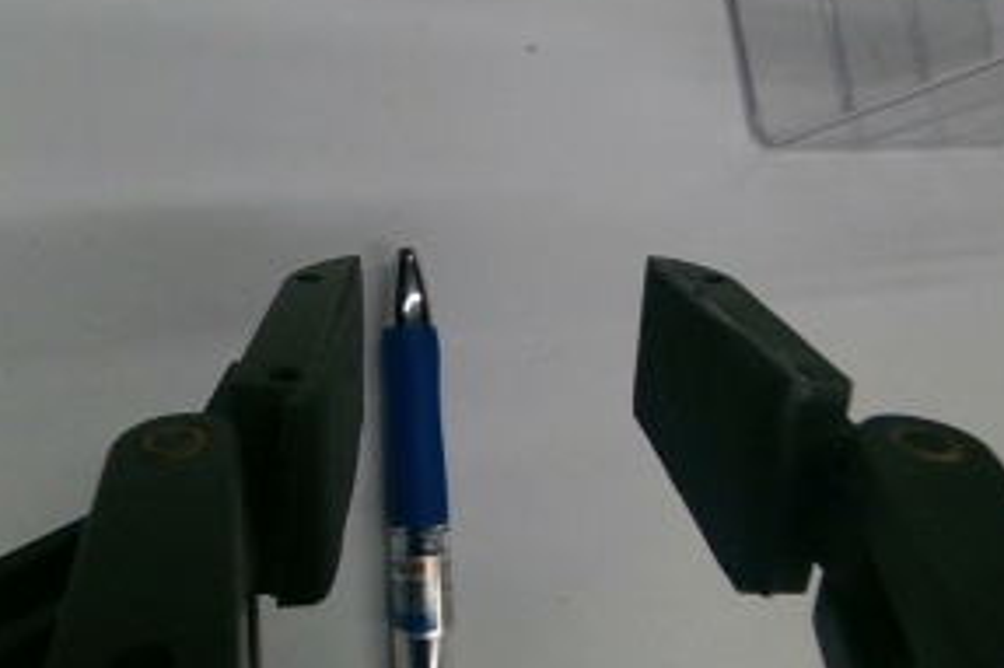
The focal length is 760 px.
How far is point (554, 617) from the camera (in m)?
0.168
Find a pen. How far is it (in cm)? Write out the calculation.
Pixel: (418, 512)
Edge pixels: (387, 490), (447, 489)
Span in pixels = √((447 - 387)² + (490 - 489)²) = 60 px
True span ≈ 1.2 cm
Distance from the camera = focal length × true span / span in pixels = 760 × 1.2 / 60 = 15.2 cm
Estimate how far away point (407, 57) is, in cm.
16.9
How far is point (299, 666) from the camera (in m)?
0.143
